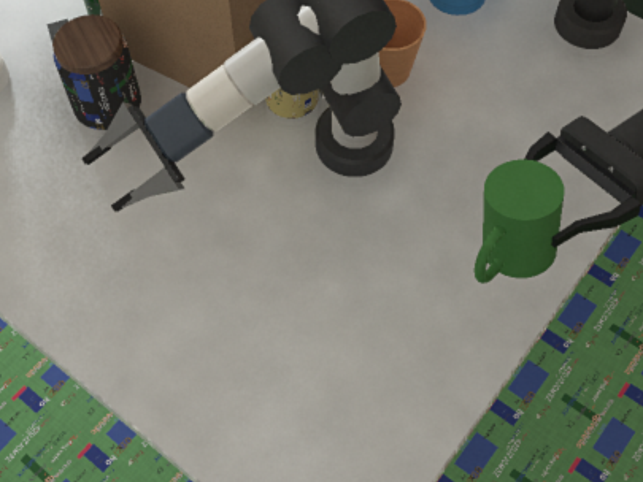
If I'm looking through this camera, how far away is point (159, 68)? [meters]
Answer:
1.198 m
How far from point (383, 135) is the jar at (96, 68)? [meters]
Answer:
0.339 m
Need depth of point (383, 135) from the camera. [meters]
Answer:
1.120 m
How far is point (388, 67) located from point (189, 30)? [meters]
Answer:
0.242 m
